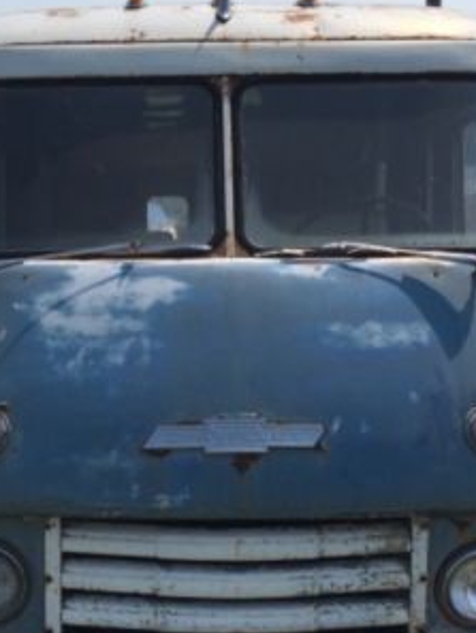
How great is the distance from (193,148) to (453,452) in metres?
1.33

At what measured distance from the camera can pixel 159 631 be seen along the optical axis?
3.07 m

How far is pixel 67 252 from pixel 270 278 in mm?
696

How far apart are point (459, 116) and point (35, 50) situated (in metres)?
1.39

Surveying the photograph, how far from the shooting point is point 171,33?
3.91 metres

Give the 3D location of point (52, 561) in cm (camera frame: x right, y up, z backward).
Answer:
(-49, -65, -309)

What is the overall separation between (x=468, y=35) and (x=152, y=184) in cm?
114

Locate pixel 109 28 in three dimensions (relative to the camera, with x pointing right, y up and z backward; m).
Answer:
(-0.42, 0.94, -3.93)

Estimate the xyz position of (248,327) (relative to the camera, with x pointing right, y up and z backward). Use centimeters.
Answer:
(3, -3, -327)

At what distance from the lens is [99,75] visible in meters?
3.84

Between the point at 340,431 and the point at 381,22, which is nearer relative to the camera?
the point at 340,431

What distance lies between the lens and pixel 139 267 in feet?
11.4

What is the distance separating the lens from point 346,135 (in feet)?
12.6

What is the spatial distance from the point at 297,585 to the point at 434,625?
0.39 meters

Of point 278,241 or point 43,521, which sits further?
point 278,241

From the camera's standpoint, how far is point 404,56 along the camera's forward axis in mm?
3865

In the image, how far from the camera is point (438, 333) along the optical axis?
10.8 ft

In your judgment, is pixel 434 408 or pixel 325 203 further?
pixel 325 203

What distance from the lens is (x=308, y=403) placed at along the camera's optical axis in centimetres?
314

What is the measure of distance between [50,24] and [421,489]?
6.55 ft

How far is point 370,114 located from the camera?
388 cm
